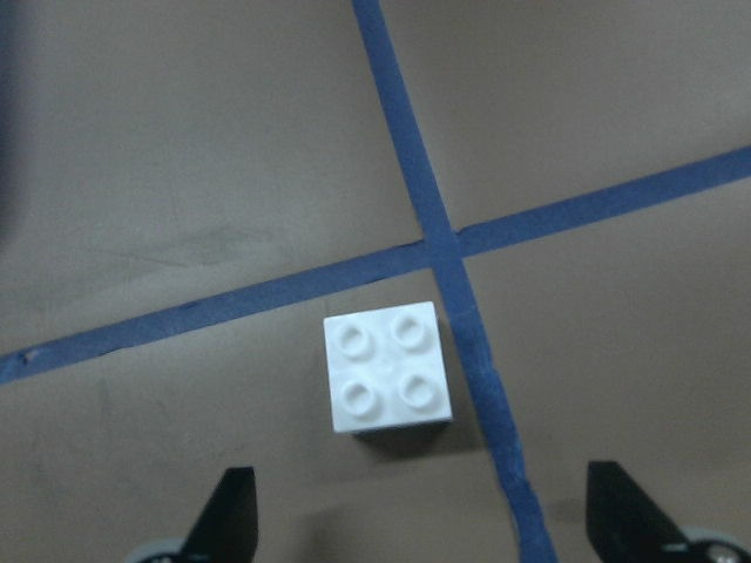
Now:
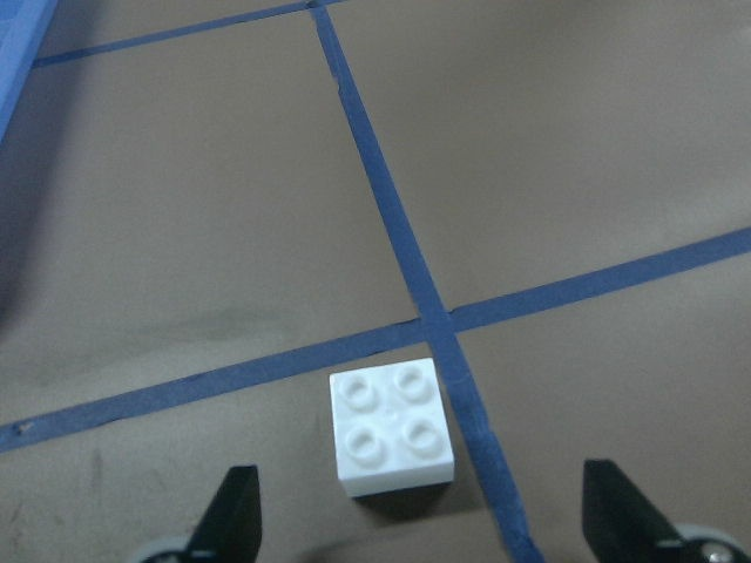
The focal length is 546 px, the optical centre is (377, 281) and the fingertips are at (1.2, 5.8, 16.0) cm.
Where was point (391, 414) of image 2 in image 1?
[387, 365]
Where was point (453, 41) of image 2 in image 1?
out of view
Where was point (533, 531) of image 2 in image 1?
[530, 474]
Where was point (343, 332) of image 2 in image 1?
[342, 256]
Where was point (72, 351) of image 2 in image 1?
[64, 274]
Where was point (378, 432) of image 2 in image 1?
[374, 384]
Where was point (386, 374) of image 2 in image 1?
[383, 320]
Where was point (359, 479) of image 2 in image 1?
[355, 430]
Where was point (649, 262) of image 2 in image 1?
[692, 170]
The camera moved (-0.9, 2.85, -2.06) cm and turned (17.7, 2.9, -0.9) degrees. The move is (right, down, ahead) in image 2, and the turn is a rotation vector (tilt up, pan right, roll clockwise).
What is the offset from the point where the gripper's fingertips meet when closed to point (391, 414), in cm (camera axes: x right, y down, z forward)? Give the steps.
Match in image 1: (387, 365)
Lens distortion: small
Without the rotation = (387, 365) rotated by (-17.7, -2.9, 0.9) degrees = (356, 553)
Disparity in y = 553 − 414 = 139 px
Pixels from centre = 553 − 281 = 272 px
Depth = (focal length × move down − pixels from centre × move ahead) ÷ disparity = (546 × 2.85 − 272 × (-2.06)) ÷ 139 = (1556.1 − (-560.32)) ÷ 139 = 2116.42 ÷ 139 = 15.2 cm
Right of the camera = (x − centre x) × depth ÷ focal length = (391 − 377) × 15.2 ÷ 546 = 0.4 cm
Down from the camera = (y − centre y) × depth ÷ focal length = (414 − 281) × 15.2 ÷ 546 = 3.7 cm
Offset = (right, down, depth) − fingertips = (0.4, 3.7, 15.2) − (1.2, 5.8, 16.0) = (-0.8, -2.1, -0.8) cm
Would closing now pinch that exact spot? no
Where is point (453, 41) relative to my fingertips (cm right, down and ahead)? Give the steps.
Match in image 1: out of view, so can't triangulate
Depth by eye ≈ 30.0 cm
Right of the camera = (x − centre x) × depth ÷ focal length = (453 − 377) × 30.0 ÷ 546 = 4.2 cm
Down from the camera = (y − centre y) × depth ÷ focal length = (41 − 281) × 30.0 ÷ 546 = -13.2 cm
Offset = (right, down, depth) − fingertips = (4.2, -13.2, 30.0) − (1.2, 5.8, 16.0) = (3.0, -19.0, 14.0) cm
Would closing now pinch that exact spot? no
